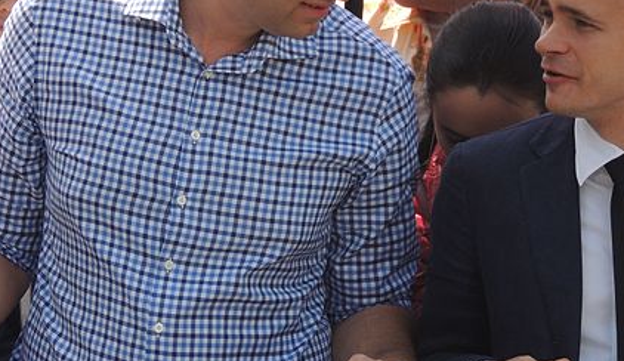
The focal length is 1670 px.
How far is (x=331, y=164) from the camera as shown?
3248 mm

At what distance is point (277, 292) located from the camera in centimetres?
327

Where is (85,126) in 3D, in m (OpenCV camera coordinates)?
(-0.45, -0.11, 3.26)

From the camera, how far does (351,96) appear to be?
327 centimetres

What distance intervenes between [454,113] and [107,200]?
0.82m

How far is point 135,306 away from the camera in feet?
10.5

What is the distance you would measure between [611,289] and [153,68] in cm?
98

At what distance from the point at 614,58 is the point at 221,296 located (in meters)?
0.89

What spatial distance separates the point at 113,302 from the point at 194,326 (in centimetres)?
17

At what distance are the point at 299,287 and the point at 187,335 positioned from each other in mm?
254

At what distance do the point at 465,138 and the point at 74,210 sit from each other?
892 millimetres

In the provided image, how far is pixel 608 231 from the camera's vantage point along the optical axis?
320 centimetres

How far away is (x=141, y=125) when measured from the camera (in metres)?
3.25

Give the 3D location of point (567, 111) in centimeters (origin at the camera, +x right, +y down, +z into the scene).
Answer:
(49, -13, 321)

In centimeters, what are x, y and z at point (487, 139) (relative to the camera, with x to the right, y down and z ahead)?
(34, -8, 329)

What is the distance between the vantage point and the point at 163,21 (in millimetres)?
3267

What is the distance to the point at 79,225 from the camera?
3.26 metres

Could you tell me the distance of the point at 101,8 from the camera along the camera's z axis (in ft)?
10.9
